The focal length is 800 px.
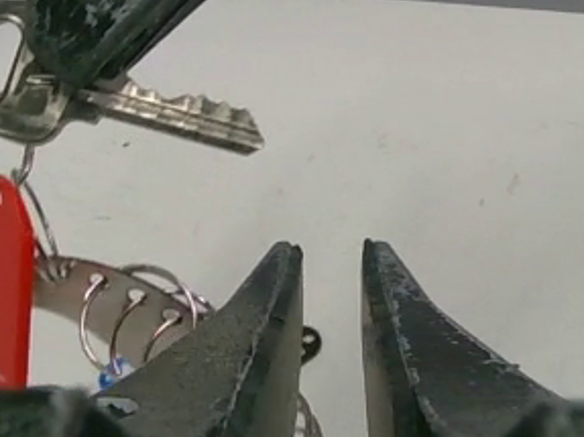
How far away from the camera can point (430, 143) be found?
1.706 feet

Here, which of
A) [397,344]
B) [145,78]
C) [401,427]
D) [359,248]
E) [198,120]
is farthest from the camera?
[145,78]

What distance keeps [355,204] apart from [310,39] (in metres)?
0.197

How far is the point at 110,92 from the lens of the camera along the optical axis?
0.448 feet

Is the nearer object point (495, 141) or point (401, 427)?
point (401, 427)

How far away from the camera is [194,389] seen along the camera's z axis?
0.082 m

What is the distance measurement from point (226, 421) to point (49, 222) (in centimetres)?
48.4

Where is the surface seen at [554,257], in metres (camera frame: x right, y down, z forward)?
(0.145, 0.021, 0.435)

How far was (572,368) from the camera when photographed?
38.5cm

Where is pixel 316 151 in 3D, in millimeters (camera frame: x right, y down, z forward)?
(17, -45, 533)

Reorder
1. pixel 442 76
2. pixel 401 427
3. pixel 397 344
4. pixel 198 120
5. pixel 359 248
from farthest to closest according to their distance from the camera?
1. pixel 442 76
2. pixel 359 248
3. pixel 198 120
4. pixel 397 344
5. pixel 401 427

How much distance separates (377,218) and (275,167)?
0.085m

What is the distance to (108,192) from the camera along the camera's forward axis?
54.1 centimetres

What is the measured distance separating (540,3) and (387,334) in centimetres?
63.8

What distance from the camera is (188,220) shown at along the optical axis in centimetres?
50.8

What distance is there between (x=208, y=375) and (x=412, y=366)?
0.86 inches

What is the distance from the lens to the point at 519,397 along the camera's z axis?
3.05 inches

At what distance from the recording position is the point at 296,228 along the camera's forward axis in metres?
0.485

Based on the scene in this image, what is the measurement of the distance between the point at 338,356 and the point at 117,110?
298 mm

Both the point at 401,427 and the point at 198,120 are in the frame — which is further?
the point at 198,120

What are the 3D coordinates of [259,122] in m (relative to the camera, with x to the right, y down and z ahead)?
(-0.023, -0.068, 0.567)

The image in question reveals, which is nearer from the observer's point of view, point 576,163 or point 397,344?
point 397,344

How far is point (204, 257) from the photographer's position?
1.583ft
